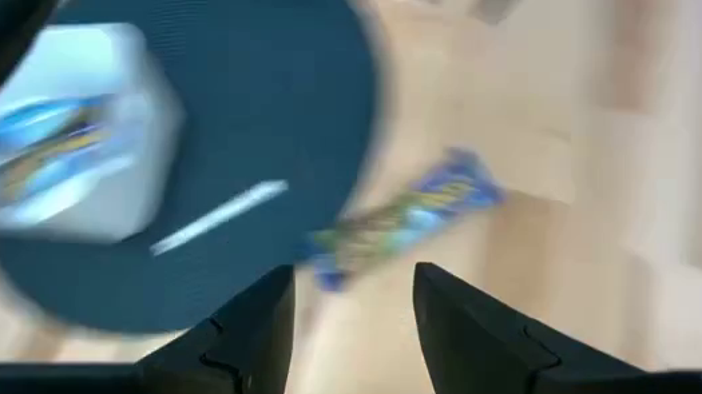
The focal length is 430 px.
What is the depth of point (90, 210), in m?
0.275
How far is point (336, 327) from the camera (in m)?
0.285
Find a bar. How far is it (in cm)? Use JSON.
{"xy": [408, 217], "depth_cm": 30.1}
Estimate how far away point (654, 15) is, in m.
0.320
